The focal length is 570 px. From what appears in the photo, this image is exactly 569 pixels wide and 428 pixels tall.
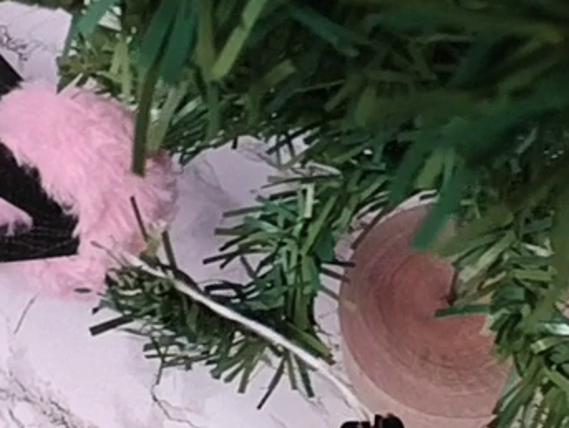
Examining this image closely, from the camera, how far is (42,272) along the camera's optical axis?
0.144 metres

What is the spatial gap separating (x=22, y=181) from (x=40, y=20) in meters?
0.446

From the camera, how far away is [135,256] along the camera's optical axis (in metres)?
0.140

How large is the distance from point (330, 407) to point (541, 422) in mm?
177

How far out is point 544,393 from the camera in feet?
0.349

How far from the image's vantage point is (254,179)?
35.7cm

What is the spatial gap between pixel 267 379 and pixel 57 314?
132mm

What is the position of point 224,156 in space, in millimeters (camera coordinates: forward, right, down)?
(371, -39, -37)

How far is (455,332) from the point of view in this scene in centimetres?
23.2

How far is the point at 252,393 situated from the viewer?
279 millimetres

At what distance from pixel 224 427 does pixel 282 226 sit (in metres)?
0.159

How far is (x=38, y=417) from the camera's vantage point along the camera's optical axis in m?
0.281

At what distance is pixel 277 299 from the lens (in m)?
0.145

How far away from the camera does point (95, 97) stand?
13.5 centimetres

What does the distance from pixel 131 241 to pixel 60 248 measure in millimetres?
20

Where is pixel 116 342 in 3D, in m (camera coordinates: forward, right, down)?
(0.304, -0.093, 0.071)

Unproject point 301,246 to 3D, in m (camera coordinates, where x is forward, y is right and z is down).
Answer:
(0.149, 0.004, 0.008)
